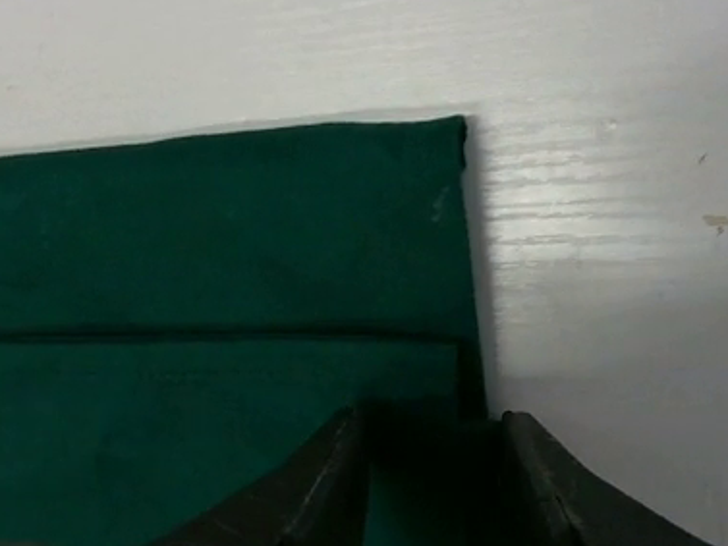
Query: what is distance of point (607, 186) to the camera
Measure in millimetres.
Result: Roughly 136 mm from the viewpoint.
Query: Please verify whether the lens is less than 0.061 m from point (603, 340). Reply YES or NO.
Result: NO
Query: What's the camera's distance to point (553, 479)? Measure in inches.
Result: I'd say 3.9 in.
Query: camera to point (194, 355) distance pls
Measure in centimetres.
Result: The depth is 16.5 cm.
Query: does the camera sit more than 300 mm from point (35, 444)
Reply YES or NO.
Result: NO
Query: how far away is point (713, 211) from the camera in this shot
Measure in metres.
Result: Looks like 0.130 m.
